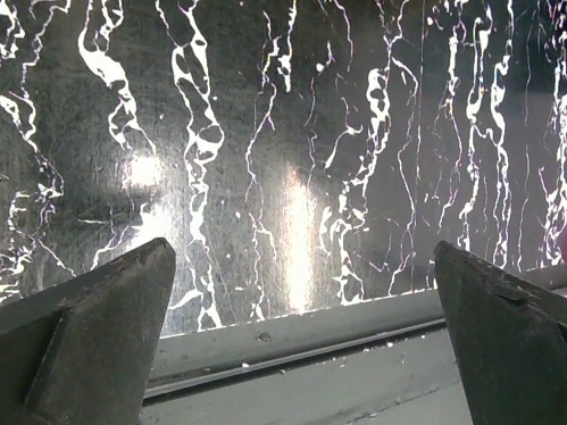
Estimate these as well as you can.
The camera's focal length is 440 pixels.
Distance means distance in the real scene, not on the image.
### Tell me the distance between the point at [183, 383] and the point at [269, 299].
about 8.4 cm

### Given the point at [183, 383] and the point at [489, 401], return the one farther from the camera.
the point at [183, 383]

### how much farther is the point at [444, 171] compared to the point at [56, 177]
about 15.9 cm

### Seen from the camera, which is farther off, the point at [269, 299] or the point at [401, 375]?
the point at [401, 375]

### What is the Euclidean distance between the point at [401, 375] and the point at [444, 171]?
about 20.0 cm

